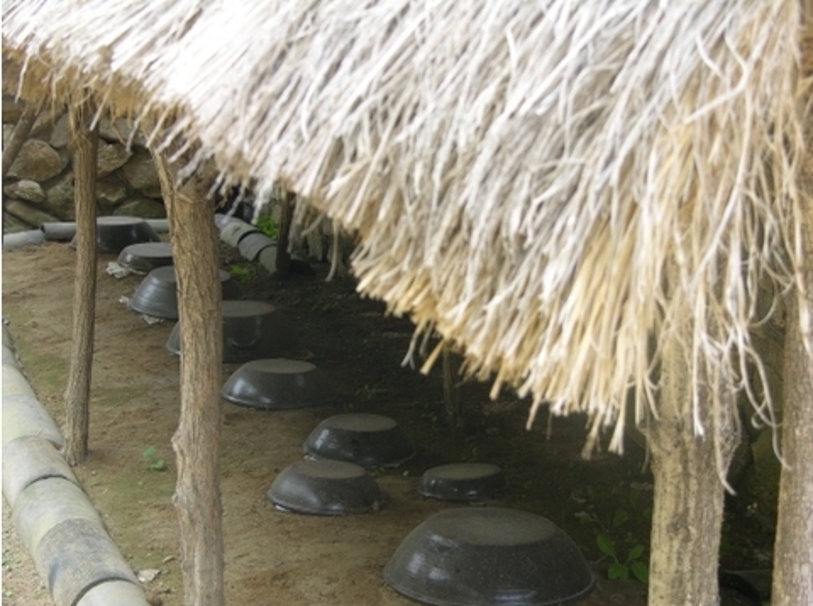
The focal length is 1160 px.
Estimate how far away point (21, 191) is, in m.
10.25
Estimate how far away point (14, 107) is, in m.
9.83
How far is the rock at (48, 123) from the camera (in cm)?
1020.3
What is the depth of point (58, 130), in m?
10.29
